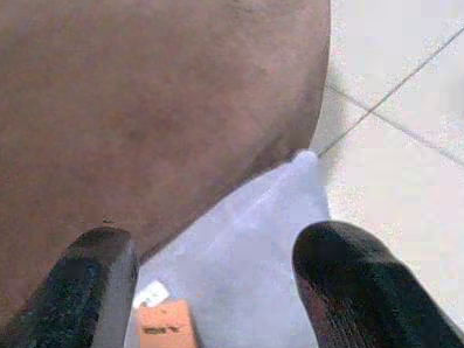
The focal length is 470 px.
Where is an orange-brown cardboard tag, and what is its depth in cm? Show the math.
Pixel: (166, 327)
Endpoints: (139, 334), (192, 326)
Apparent size = √((192 - 139)² + (334 - 326)²) = 54 px
Real size ≈ 4.4 cm
Distance = focal length × real size / apparent size = 470 × 4.4 / 54 = 38.3 cm
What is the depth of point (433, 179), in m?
0.801
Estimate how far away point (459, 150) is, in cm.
81.5
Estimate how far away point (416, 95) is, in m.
0.888
